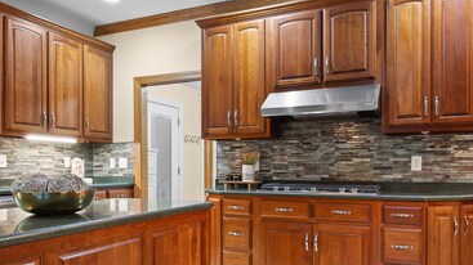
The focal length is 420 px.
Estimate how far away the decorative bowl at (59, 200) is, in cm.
158.0
